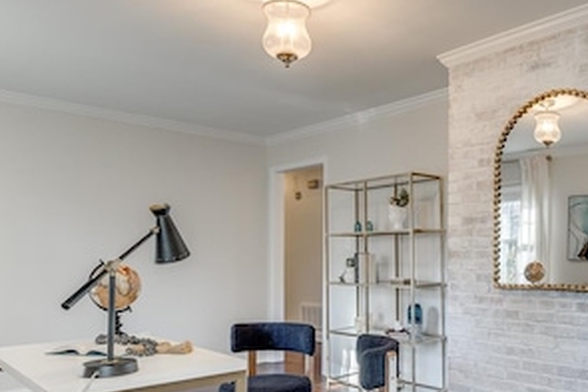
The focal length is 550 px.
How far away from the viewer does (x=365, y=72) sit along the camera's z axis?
3.89 m

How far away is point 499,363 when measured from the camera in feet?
9.73

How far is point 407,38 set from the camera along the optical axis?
325 cm

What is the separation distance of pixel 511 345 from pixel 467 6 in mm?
1865

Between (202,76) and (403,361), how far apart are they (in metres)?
2.64

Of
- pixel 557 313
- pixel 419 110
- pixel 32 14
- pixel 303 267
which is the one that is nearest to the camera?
pixel 557 313

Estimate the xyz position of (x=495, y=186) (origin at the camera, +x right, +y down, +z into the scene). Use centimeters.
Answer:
(120, -6, 310)

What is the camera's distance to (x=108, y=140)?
5251mm

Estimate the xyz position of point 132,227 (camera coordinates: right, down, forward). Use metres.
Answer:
(-1.34, 0.31, 5.26)

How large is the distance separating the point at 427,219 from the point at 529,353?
158cm

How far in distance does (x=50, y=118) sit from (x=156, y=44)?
1.78 m

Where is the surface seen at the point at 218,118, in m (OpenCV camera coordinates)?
(-0.61, -0.68, 5.39)

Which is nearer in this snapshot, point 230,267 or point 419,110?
point 419,110

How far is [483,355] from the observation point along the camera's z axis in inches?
121

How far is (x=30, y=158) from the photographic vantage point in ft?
16.1

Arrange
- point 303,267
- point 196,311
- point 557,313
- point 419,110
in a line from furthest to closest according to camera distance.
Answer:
point 303,267, point 196,311, point 419,110, point 557,313

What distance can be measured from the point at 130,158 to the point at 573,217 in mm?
3905

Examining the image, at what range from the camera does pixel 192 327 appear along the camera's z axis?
5.51 meters

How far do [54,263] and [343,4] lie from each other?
329 centimetres

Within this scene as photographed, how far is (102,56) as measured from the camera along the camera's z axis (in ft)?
12.9

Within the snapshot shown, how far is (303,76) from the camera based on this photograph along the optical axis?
4.10 meters

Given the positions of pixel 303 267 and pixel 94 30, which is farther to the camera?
pixel 303 267

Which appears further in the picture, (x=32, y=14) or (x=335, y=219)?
(x=335, y=219)
